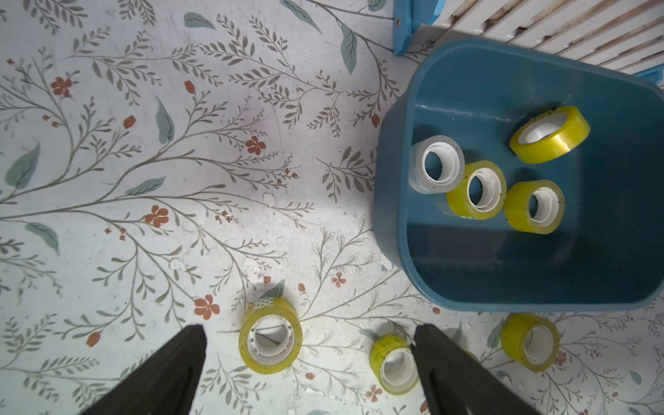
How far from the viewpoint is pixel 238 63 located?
186mm

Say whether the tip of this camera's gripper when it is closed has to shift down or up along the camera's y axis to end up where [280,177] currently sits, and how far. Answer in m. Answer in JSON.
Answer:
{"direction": "up", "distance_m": 0.072}

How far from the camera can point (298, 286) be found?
0.657ft

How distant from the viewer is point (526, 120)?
0.761ft

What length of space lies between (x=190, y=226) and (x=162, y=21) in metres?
0.147

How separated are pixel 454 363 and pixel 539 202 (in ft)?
0.822

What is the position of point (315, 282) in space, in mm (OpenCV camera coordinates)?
(-1, 63, 203)

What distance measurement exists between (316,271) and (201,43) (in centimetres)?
19.5

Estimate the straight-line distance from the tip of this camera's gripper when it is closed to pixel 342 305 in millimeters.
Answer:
119

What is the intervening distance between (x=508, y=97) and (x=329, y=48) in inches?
6.46

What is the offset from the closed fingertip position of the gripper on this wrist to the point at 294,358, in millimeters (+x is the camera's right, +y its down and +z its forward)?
(-17, 61, 86)

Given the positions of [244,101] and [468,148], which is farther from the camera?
[468,148]

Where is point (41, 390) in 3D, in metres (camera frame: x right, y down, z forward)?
(-0.198, 0.126, 0.166)

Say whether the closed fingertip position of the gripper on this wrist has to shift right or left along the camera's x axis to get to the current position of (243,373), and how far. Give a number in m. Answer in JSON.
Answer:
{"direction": "left", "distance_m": 0.059}

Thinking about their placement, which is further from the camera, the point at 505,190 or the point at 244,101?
the point at 505,190

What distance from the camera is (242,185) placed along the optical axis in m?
0.190

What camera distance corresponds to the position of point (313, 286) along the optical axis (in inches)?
7.97

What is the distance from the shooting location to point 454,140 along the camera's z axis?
0.733 feet

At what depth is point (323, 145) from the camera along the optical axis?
203 mm

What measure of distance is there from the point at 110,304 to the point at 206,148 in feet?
0.427

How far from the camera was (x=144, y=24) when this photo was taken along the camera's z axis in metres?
0.174

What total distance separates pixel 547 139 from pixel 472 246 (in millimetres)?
104

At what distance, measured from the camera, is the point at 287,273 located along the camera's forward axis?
7.80 inches

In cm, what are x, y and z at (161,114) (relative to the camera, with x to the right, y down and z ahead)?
(-11.7, -6.5, 17.7)

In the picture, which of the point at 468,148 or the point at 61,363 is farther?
the point at 468,148
